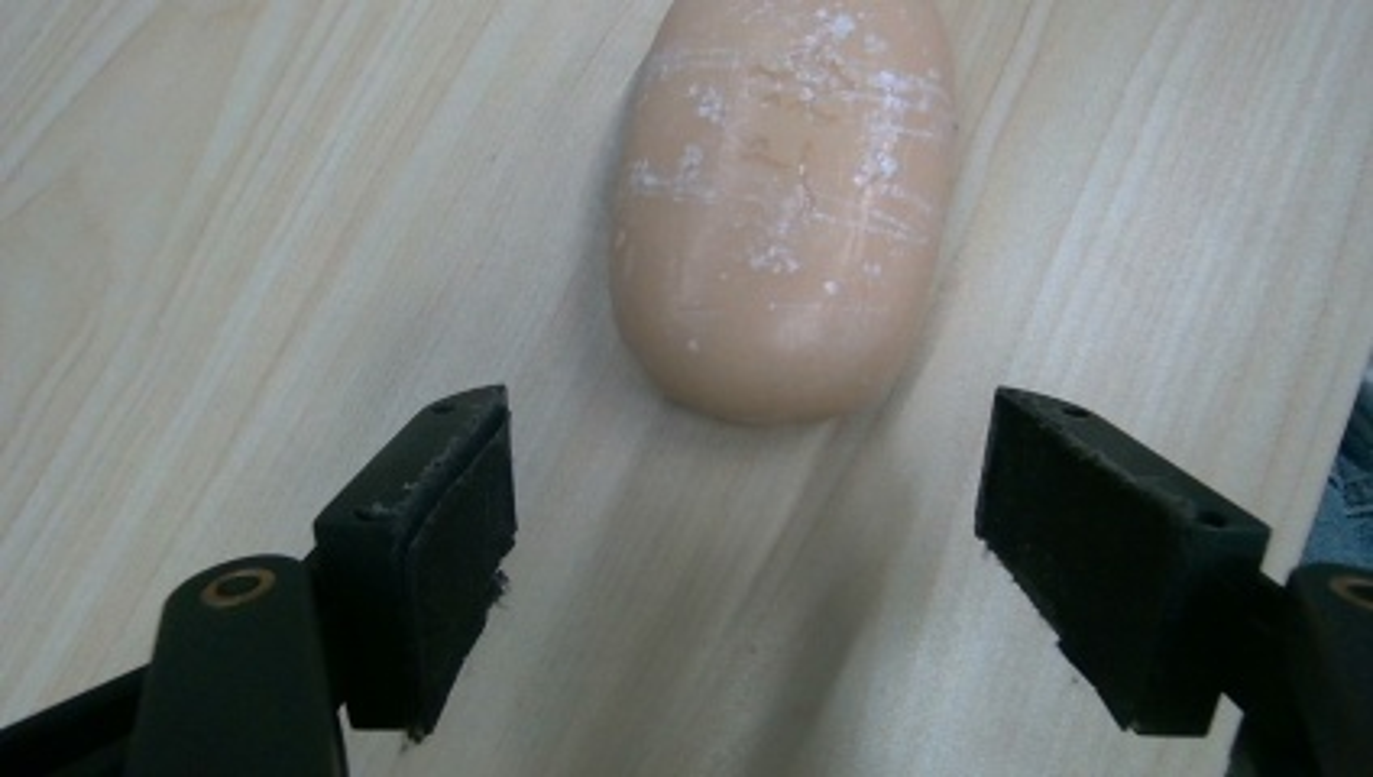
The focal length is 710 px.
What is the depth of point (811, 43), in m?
0.12
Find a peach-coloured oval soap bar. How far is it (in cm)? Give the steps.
Location: (788, 163)
Opposite edges: (620, 198), (940, 218)
Apparent size = √((940 − 620)² + (218 − 198)²) = 321 px
Actual size ≈ 5.4 cm
Distance = focal length × actual size / apparent size = 710 × 5.4 / 321 = 11.9 cm
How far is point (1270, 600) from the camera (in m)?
0.06
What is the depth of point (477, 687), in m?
0.13
